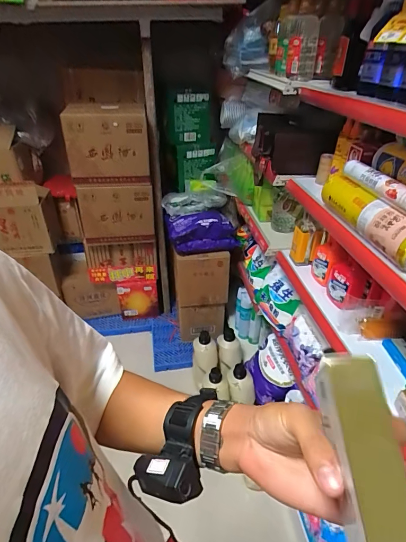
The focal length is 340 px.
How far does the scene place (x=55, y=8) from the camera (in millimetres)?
1193

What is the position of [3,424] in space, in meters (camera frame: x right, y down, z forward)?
(-0.116, 0.089, 0.197)

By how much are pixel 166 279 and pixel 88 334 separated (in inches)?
71.09

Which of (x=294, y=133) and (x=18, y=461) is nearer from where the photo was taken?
(x=18, y=461)

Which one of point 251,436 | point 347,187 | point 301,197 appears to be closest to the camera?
point 251,436

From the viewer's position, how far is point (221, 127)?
5.730 ft

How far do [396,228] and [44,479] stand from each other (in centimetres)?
75.6

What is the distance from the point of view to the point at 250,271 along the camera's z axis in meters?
1.67

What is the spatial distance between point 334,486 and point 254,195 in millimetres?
1468

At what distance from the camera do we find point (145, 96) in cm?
150.0

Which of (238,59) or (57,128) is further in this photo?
(57,128)

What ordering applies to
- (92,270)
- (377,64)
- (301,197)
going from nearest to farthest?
(377,64)
(301,197)
(92,270)

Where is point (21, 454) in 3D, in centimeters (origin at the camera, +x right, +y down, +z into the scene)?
(-10.5, 10.7, 19.8)

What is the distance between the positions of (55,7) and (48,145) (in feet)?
2.52

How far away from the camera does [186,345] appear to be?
2129 mm

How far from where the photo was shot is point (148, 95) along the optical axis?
147.6 cm

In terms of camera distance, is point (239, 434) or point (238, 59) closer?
point (239, 434)

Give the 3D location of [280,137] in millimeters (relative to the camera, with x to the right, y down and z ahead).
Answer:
(253, -437, 1111)

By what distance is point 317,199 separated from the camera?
40.88 inches

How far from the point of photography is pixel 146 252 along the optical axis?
6.577ft

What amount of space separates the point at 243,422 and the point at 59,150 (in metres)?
1.90

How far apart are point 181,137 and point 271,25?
2.724ft

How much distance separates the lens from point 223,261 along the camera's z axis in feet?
5.80
